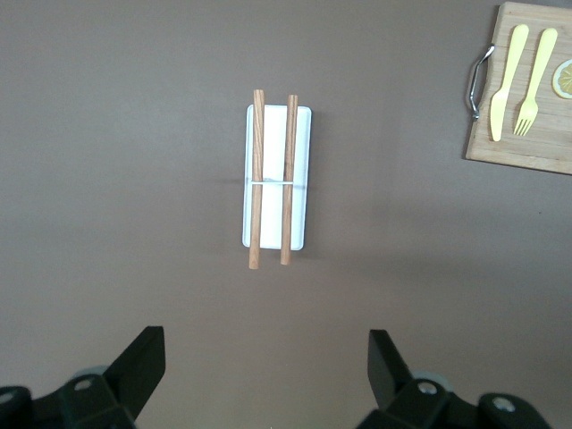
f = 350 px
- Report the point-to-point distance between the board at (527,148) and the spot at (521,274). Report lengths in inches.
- 8.5 inches
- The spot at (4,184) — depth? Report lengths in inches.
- 24.2 inches
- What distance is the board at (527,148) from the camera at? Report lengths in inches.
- 21.7 inches
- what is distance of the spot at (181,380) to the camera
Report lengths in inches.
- 25.8 inches
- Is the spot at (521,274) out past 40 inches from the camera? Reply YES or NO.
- NO
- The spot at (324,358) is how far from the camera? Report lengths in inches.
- 25.0 inches
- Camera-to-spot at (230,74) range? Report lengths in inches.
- 22.4 inches
